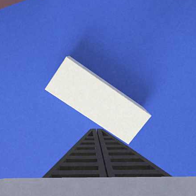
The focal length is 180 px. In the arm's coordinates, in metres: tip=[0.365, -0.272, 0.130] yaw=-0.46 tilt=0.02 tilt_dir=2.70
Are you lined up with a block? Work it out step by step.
Block: at (97, 100)
Going straight down, the gripper lands at: (93, 111)
Offset right in the picture ~ 0.004 m
Offset up in the picture ~ 0.012 m
Picture right, in the arm's axes = (cos(yaw), sin(yaw)) = (cos(-0.46), sin(-0.46)) = (0.896, -0.444)
Picture up, in the arm's axes = (-sin(yaw), cos(yaw)) = (0.444, 0.896)
Move = offset right * picture right + offset up * picture up = 0.004 * (0.896, -0.444) + 0.012 * (0.444, 0.896) = (0.009, 0.009) m
New position = tip + move = (0.365, -0.272) + (0.009, 0.009) = (0.374, -0.263) m
Length of the move = sqrt(0.009**2 + 0.009**2) = 0.013 m
Lined up (within 0.02 m)? 0.013 < 0.02, so yes
